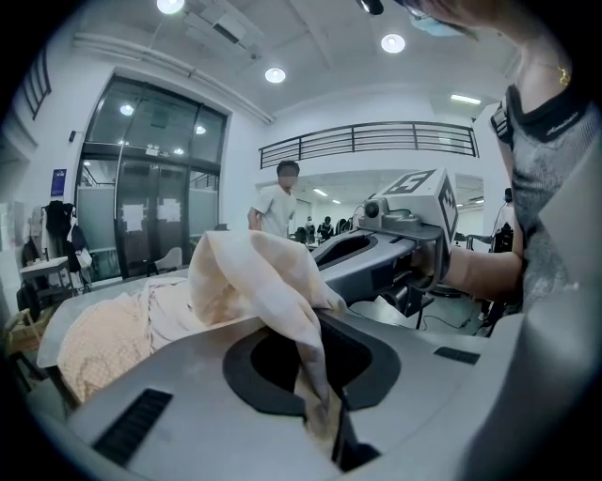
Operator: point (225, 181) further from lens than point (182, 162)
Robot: Yes.
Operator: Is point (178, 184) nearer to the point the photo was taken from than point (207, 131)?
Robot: Yes.
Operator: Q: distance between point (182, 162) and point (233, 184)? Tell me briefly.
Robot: Point (233, 184) lies at a distance from point (182, 162) of about 1.53 metres.
